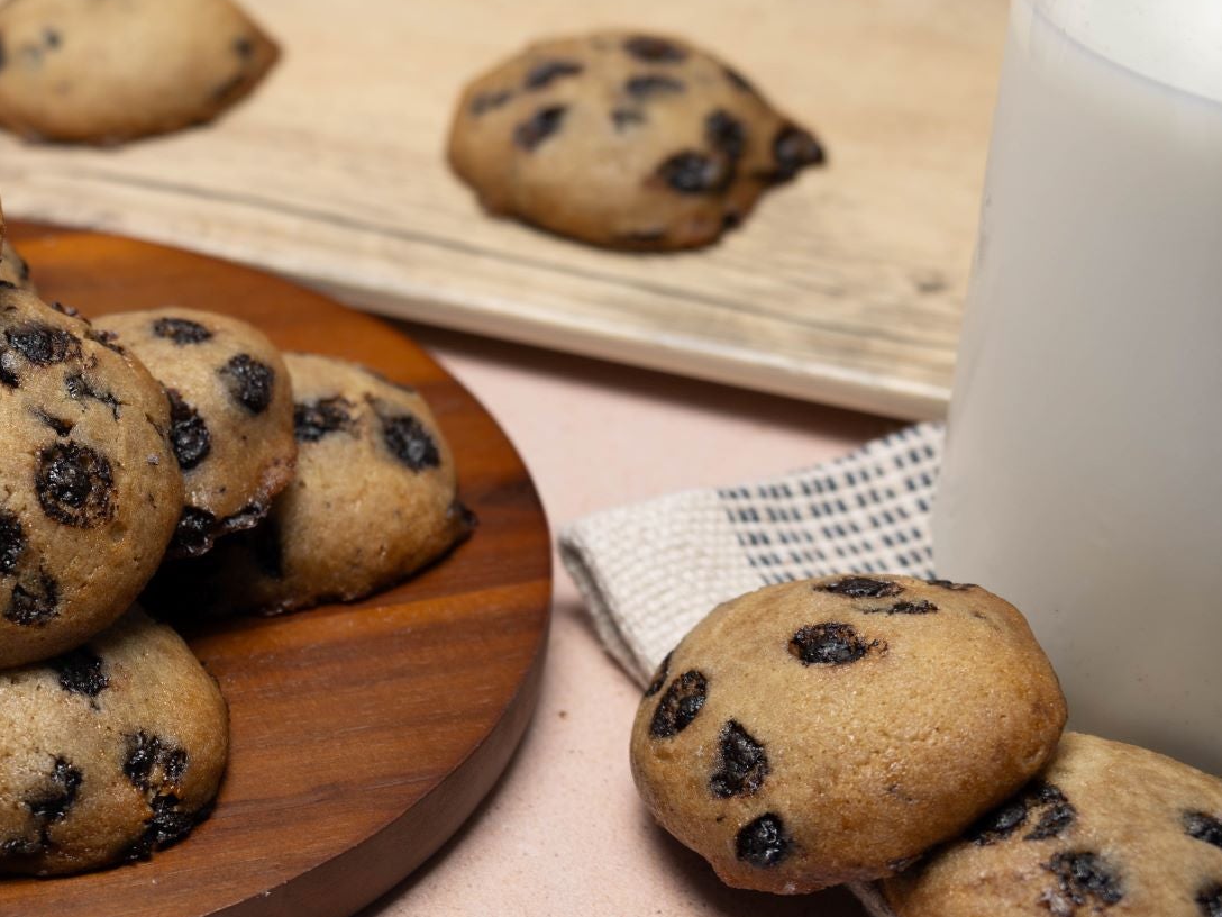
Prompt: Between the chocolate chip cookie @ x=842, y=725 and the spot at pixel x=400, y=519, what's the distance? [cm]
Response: 8.7 centimetres

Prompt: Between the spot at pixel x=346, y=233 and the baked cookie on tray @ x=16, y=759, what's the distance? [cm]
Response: 20.6 centimetres

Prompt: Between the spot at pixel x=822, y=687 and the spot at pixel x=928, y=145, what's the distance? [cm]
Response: 23.3 centimetres

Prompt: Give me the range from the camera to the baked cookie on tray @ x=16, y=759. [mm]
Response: 461 millimetres

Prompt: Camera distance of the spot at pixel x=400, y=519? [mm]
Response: 516 millimetres

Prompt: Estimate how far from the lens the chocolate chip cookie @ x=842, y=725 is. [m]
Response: 0.454 metres

